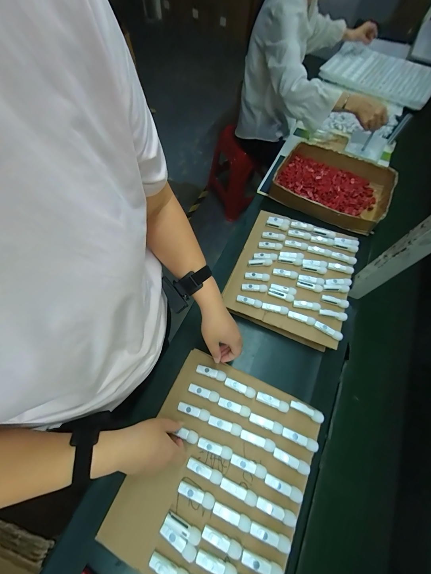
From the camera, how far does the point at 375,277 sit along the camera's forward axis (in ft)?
1.771

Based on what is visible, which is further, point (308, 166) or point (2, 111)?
point (308, 166)

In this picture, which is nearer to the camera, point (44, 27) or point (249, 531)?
point (44, 27)

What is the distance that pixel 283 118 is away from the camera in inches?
45.27

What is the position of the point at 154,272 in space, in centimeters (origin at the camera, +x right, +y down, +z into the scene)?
(-10.9, -2.6, 41.6)

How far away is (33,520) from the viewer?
58.6 cm

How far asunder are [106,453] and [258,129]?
4.390 ft

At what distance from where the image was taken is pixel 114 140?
0.662ft

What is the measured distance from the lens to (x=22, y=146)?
0.480ft

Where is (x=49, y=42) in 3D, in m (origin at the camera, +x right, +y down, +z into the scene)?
(-0.102, -0.151, 0.144)

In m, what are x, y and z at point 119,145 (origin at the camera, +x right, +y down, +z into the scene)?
(-0.085, -0.125, 0.207)

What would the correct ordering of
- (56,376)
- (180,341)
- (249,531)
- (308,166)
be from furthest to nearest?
(308,166), (180,341), (249,531), (56,376)

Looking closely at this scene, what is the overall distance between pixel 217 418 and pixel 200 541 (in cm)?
17.8

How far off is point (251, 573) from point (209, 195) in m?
1.784

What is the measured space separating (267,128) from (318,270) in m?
0.858

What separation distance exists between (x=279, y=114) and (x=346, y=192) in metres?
0.654

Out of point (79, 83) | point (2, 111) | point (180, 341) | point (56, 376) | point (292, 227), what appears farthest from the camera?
point (292, 227)

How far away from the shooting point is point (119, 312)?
251 mm

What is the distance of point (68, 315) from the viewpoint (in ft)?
0.675

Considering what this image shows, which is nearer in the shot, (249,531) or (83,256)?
(83,256)

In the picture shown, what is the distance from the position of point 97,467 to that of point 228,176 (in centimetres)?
151.8

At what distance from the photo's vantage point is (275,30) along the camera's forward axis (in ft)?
2.707

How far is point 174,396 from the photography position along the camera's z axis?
1.576ft
